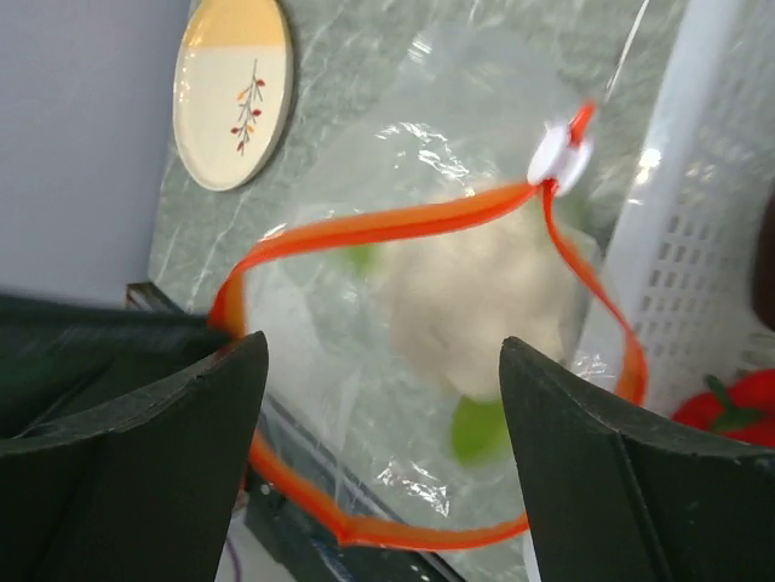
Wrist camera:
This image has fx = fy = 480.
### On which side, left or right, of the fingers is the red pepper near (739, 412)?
The red pepper near (739, 412) lies to the gripper's right.

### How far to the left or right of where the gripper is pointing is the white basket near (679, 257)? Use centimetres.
With respect to the gripper tips, the lateral displacement of the white basket near (679, 257) is 11.5 cm right.

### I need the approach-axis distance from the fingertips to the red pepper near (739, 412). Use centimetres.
The remaining forward travel before the fingers are even with the red pepper near (739, 412) is 0.5 cm.

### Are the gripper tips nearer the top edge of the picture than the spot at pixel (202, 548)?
Yes.

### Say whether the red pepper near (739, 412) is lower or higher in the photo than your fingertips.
In the photo, the red pepper near (739, 412) appears lower than the fingertips.

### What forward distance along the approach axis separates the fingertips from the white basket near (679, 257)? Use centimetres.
The fingertips would draw level with the white basket near (679, 257) after a forward move of 4.6 cm.

